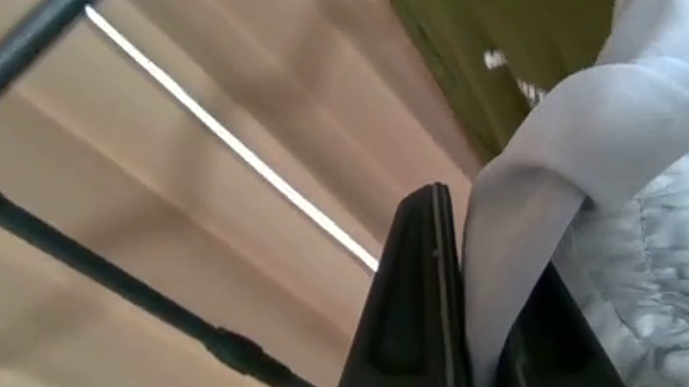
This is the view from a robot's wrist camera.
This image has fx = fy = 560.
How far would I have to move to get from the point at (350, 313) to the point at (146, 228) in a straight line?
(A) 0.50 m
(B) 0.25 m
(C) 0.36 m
(C)

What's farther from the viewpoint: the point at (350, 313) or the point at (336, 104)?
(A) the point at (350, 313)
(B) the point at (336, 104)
(A)

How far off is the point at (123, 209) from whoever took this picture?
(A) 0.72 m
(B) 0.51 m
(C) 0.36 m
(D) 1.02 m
(A)

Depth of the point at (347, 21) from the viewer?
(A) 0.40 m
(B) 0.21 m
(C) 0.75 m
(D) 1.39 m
(C)

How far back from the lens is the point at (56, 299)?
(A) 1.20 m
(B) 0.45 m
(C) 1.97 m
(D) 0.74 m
(D)

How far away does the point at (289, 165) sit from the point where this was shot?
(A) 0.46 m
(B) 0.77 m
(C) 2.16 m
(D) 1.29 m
(B)

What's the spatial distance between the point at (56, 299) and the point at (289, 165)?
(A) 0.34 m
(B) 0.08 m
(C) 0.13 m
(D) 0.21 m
(A)

